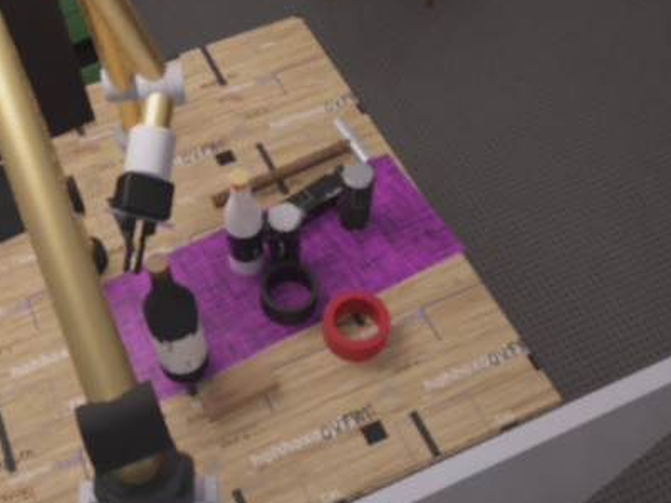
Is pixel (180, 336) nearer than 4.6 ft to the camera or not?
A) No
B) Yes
B) Yes
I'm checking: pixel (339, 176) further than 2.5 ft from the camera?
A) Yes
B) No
A) Yes
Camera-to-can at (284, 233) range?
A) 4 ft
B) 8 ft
A) 4 ft
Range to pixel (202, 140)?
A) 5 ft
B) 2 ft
A) 5 ft
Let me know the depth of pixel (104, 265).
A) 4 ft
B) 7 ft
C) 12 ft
A) 4 ft
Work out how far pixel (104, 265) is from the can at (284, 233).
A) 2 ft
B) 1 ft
B) 1 ft
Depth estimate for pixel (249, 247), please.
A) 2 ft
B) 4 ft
B) 4 ft
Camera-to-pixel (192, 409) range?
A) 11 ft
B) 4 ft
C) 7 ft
B) 4 ft
